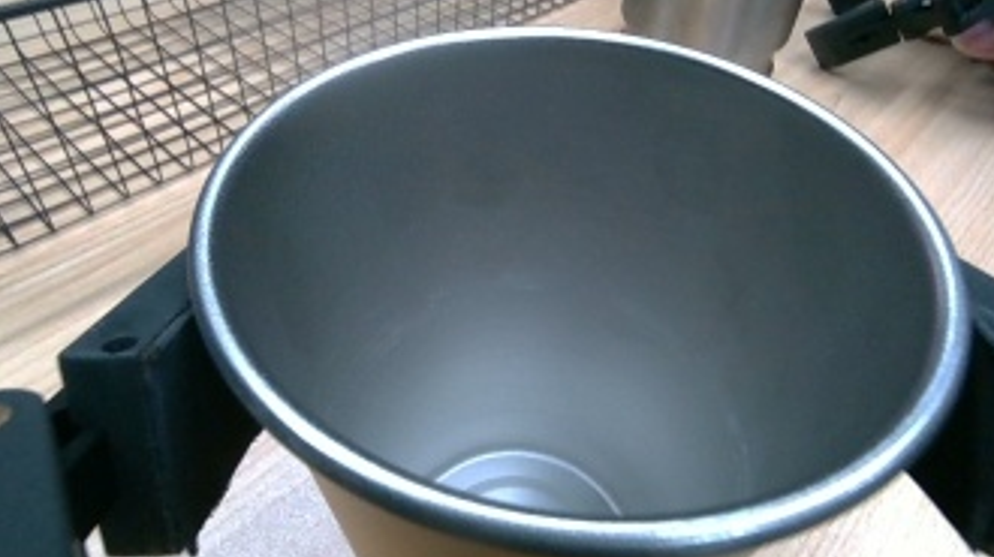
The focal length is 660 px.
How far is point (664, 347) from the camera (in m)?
0.120
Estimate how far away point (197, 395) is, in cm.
6.9
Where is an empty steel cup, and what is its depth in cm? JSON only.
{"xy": [573, 305], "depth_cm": 13.0}
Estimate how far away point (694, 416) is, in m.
0.114
